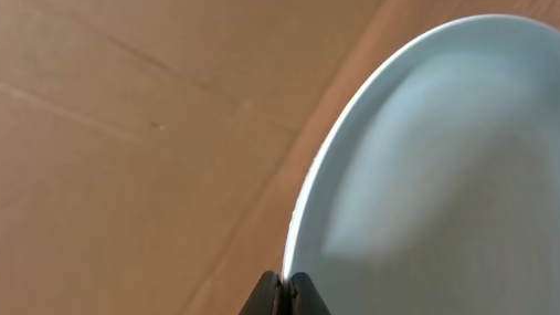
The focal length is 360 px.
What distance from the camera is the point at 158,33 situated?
1.796 feet

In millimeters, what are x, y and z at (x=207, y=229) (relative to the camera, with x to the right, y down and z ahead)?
(-151, 149, 746)

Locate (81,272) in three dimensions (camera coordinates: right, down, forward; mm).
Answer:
(-397, 230, 714)

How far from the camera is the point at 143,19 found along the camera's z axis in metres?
0.533

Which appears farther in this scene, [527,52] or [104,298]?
[104,298]

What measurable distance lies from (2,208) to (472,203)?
723 mm

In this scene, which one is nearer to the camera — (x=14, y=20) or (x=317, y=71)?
(x=14, y=20)

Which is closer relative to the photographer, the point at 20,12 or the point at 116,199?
the point at 20,12

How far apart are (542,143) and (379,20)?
49.8cm

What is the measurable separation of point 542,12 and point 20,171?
755mm

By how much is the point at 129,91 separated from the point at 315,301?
1.889 feet

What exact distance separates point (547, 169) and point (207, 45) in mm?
511

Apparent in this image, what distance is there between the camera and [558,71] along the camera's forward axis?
150mm

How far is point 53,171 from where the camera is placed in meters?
0.604

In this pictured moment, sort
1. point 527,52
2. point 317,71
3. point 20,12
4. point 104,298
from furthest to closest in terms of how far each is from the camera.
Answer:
point 104,298 → point 317,71 → point 20,12 → point 527,52

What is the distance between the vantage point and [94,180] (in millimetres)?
631

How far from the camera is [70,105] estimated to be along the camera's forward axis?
562mm

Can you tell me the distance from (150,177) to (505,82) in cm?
61.0

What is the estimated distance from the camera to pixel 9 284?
0.683 meters

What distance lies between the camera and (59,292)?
72.3 centimetres

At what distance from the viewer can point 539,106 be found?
6.08 inches

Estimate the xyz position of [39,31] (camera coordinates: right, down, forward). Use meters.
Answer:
(-0.337, -0.176, 0.504)

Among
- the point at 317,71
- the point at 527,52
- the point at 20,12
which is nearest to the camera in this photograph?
the point at 527,52
